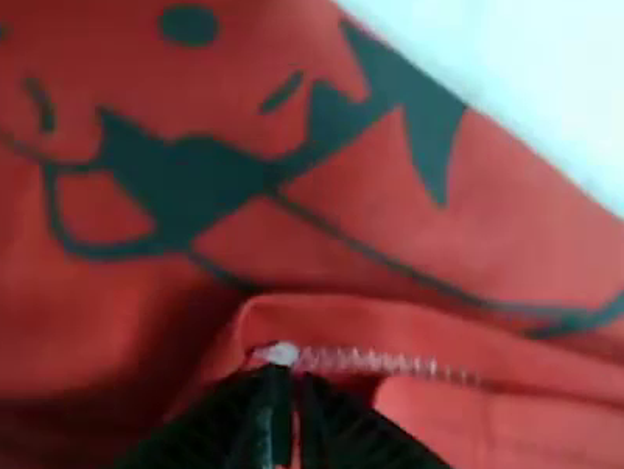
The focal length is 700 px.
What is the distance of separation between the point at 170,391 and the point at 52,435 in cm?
2.5

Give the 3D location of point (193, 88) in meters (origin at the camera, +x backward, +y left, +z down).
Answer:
(-0.122, 0.020, -0.025)

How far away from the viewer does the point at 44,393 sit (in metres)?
0.133

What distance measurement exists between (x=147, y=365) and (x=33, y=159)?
0.042m

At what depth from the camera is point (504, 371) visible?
0.132 meters

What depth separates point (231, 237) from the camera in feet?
0.420

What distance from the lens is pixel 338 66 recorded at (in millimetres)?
121

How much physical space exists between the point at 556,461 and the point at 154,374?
0.266 ft

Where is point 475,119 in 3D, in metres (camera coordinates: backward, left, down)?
(-0.122, -0.028, -0.020)

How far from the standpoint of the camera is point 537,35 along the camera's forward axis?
0.401 ft

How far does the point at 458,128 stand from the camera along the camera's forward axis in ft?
0.401

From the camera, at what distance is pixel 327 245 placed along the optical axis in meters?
0.127

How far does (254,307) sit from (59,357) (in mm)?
38

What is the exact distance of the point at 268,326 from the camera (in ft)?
0.425

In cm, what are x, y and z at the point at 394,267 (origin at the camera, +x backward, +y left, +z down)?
(-12.7, -1.5, 0.6)

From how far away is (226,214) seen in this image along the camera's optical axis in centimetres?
12.7

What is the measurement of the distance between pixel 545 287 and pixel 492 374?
2.0 centimetres

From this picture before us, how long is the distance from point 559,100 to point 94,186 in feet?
0.273
